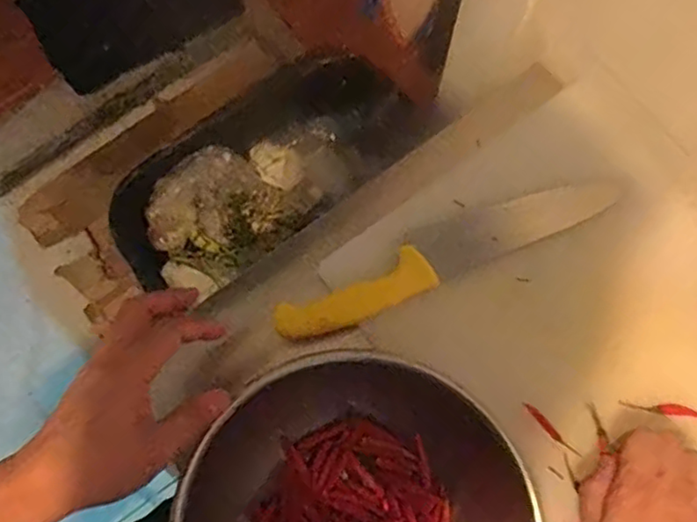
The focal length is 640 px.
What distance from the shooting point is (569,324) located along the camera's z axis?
1.832 ft

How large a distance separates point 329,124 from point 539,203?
448 mm

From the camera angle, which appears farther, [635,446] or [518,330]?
[518,330]

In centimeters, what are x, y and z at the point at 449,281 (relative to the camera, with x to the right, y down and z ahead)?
(8.8, 1.8, 56.5)

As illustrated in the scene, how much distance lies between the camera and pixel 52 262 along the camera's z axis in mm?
1364

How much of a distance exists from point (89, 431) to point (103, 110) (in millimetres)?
1137

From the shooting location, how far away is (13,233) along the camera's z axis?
136.2cm

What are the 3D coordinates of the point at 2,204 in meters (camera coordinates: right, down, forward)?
(-0.747, -0.122, 1.366)

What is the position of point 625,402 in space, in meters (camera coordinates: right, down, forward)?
(0.229, 0.117, 0.541)

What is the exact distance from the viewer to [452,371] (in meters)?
0.557

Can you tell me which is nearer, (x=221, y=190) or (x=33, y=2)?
(x=221, y=190)

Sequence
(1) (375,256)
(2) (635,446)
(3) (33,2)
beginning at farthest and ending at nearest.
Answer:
(3) (33,2), (1) (375,256), (2) (635,446)

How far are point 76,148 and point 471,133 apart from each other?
106.9cm

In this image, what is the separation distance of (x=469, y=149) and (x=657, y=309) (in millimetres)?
211

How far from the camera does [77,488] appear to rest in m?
0.375

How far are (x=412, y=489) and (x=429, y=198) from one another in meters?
0.248

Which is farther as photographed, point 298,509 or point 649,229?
point 649,229

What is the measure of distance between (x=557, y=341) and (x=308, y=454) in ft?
0.759

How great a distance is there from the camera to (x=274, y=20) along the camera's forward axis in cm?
143.2

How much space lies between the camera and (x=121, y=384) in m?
0.396

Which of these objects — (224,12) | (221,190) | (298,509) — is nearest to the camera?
(298,509)

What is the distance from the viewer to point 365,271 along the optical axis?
564mm

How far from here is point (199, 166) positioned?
880 mm
